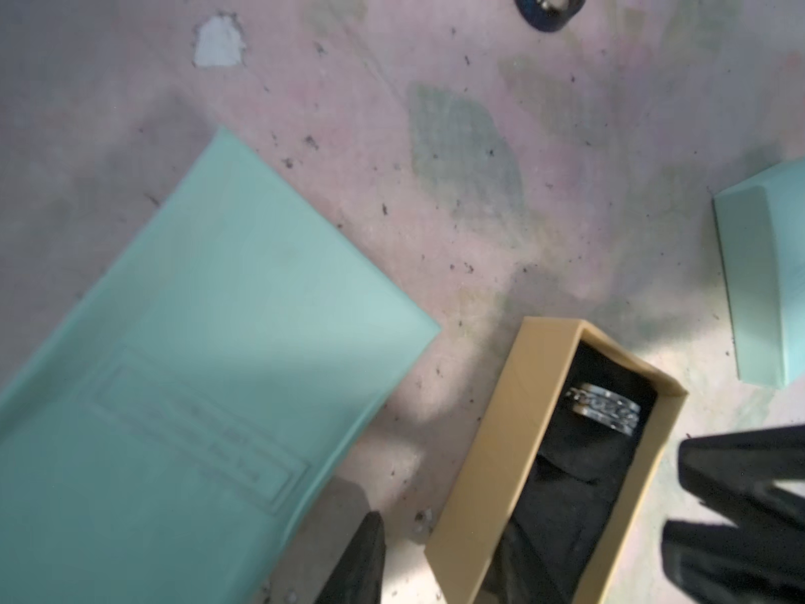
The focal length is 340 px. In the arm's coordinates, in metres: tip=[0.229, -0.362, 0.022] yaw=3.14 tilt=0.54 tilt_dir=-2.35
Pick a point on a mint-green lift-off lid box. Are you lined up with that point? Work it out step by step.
Mint-green lift-off lid box: pixel (229, 393)
Where the gripper would land: (435, 511)
Error right in the picture ~ -0.045 m
Error up in the picture ~ 0.043 m
Picture right, in the arm's axes = (cos(yaw), sin(yaw)) = (cos(3.14), sin(3.14)) = (-1.000, 0.002)
Picture up, in the arm's axes = (-sin(yaw), cos(yaw)) = (-0.002, -1.000)
Move = error right * picture right + error up * picture up = -0.045 * (-1.000, 0.002) + 0.043 * (-0.002, -1.000) = (0.045, -0.043) m
Target = tip + move = (0.229, -0.362) + (0.045, -0.043) = (0.274, -0.405) m
Distance to move = sqrt(0.045**2 + (-0.043)**2) = 0.062 m
Lined up (within 0.02 m)? 0.062 >= 0.02, so no
